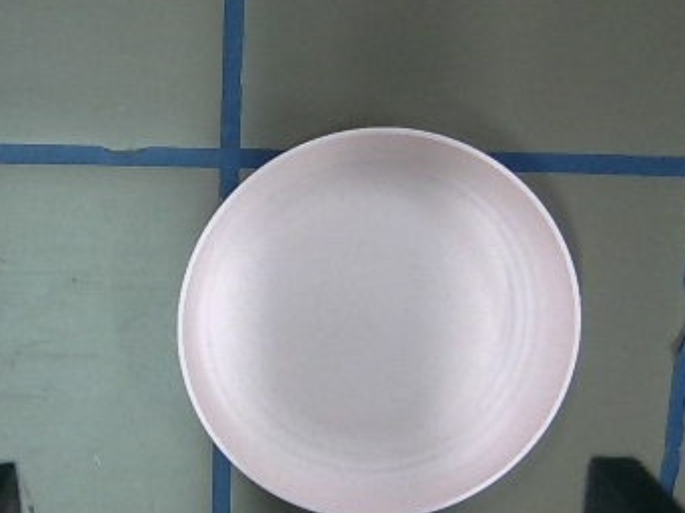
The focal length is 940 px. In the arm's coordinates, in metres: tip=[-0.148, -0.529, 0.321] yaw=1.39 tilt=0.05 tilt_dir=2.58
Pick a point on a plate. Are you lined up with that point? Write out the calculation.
Plate: pixel (379, 321)
Where the gripper would land: (258, 234)
Error right in the picture: about 0.061 m
Error up in the picture: about -0.047 m
Picture right, in the arm's axes = (cos(yaw), sin(yaw)) = (cos(1.39), sin(1.39)) = (0.180, 0.984)
Picture up, in the arm's axes = (-sin(yaw), cos(yaw)) = (-0.984, 0.180)
Move = error right * picture right + error up * picture up = 0.061 * (0.180, 0.984) + (-0.047) * (-0.984, 0.180) = (0.057, 0.052) m
Goal = tip + move = (-0.148, -0.529) + (0.057, 0.052) = (-0.091, -0.477) m
Length of the move = sqrt(0.057^2 + 0.052^2) = 0.077 m
Lined up (within 0.02 m)? 0.077 >= 0.02, so no
